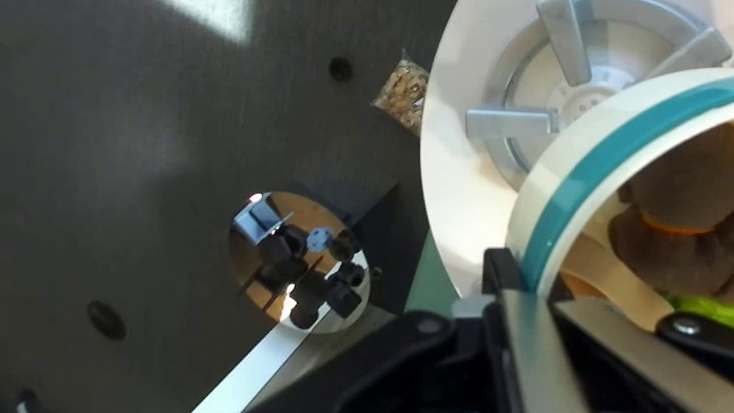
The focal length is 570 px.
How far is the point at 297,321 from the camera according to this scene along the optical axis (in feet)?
5.45

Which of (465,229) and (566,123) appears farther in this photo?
(465,229)

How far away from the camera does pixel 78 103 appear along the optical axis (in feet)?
7.42

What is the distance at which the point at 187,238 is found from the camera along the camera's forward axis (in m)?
2.32

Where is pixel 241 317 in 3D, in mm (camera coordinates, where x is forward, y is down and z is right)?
(2373, 449, -506)

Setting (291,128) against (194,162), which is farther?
(194,162)

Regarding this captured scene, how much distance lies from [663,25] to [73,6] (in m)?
2.22

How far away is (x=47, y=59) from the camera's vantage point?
2238 mm

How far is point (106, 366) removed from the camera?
2.98m

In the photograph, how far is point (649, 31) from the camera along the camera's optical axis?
28.1 centimetres

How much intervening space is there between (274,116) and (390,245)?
1.846 feet

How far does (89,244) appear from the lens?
8.564ft

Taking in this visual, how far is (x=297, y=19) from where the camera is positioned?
5.598ft

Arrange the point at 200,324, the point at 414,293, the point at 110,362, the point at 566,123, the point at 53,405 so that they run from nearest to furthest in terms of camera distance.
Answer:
the point at 566,123, the point at 414,293, the point at 200,324, the point at 110,362, the point at 53,405

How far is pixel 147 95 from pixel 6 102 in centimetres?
76.2

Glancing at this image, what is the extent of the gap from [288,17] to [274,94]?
0.25 meters

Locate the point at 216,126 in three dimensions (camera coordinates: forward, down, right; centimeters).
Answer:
(201.3, -27.5, -51.0)

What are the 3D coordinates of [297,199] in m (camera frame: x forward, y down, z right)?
(1.550, -0.020, -0.183)

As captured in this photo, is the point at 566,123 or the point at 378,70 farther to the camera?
the point at 378,70

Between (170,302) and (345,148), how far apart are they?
47.54 inches

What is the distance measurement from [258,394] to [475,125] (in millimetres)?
1457

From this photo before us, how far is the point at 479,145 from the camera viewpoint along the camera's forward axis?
0.35 m

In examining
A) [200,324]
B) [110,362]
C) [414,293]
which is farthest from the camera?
[110,362]
